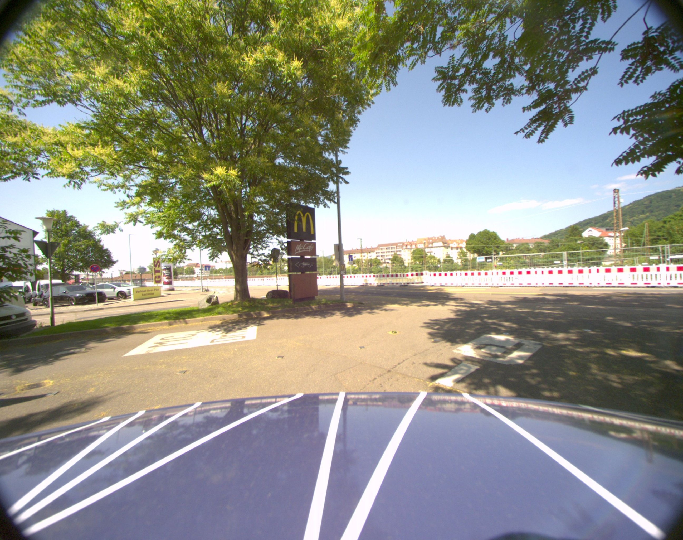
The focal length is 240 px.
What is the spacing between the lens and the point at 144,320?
27.7 feet

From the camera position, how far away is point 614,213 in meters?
29.9

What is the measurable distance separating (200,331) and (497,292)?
48.3ft

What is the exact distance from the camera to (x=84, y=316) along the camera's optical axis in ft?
47.4

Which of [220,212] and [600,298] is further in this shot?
[600,298]

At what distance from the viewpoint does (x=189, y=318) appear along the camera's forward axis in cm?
810

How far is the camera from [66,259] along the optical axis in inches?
2035

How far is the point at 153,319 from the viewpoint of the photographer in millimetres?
8373

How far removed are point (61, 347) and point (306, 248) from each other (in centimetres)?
784

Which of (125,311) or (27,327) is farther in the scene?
(125,311)

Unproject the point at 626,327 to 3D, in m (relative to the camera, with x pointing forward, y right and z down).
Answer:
(5.49, 6.50, 1.26)

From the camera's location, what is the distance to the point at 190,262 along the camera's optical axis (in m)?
11.7

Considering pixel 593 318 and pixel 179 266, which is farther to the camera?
pixel 179 266

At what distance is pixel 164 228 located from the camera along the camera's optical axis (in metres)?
9.90

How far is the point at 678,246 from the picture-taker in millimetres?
20254

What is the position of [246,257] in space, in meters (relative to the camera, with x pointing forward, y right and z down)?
(9.99, -4.00, -0.63)

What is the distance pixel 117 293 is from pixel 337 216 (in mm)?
24453

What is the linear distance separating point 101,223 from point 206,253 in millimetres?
3960

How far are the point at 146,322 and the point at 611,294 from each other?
60.4 feet

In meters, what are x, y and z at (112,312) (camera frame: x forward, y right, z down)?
(15.38, -14.80, 2.53)

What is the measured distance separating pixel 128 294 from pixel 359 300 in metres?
23.4

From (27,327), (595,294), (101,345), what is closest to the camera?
(101,345)

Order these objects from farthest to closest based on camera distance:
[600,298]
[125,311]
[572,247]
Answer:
[572,247], [125,311], [600,298]
